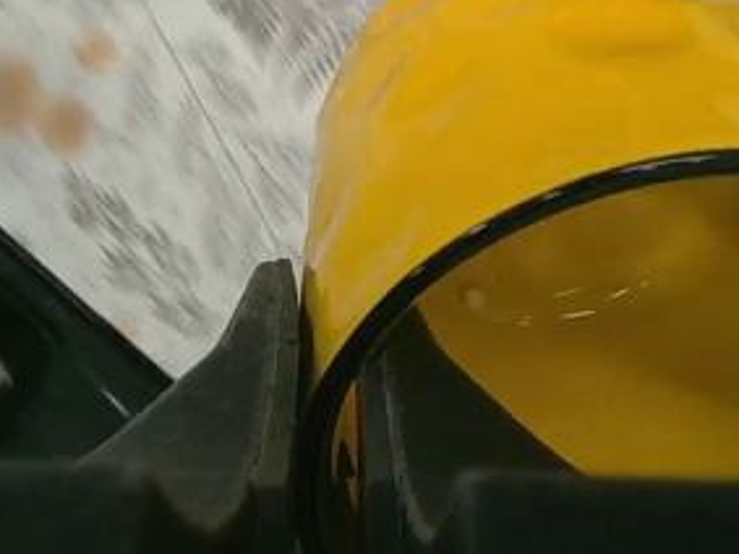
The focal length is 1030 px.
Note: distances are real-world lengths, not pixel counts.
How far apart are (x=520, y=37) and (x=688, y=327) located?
72 mm

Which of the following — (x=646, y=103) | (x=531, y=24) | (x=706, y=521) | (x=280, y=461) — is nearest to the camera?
(x=706, y=521)

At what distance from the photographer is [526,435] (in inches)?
3.46

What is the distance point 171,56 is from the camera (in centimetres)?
46.1

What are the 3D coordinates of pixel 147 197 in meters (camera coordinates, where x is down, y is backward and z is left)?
(-0.037, -0.469, 0.102)

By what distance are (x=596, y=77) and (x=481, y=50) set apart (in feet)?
0.068

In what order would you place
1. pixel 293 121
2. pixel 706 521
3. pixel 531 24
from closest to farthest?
pixel 706 521 → pixel 531 24 → pixel 293 121

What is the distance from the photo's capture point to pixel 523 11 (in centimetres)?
13.4

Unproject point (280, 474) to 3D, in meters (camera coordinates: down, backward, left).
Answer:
(0.015, -0.079, 0.007)

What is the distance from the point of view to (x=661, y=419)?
0.171 m

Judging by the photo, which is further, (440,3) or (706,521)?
(440,3)

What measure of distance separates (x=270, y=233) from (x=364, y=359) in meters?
0.344

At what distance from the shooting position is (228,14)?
0.450m

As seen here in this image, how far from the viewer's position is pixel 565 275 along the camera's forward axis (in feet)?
0.613

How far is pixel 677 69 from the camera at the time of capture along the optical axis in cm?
11.4

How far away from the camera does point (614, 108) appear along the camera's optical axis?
4.25 inches

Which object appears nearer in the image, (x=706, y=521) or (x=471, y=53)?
(x=706, y=521)

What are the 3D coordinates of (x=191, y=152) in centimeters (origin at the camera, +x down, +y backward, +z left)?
(-5.6, -45.9, 8.0)

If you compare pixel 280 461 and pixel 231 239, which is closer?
pixel 280 461

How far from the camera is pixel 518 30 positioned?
0.427 feet

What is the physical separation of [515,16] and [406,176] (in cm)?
3.1

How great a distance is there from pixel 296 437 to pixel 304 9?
368 mm
